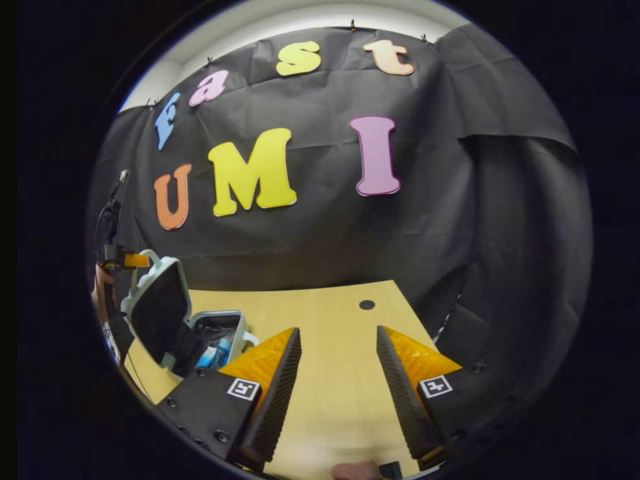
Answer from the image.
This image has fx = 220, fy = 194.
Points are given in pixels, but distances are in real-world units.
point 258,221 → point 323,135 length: 0.416 m
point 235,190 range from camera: 0.739 m
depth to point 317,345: 0.541 m
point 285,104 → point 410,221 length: 0.683 m
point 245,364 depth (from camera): 0.088 m
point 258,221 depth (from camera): 0.775 m
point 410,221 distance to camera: 0.775 m
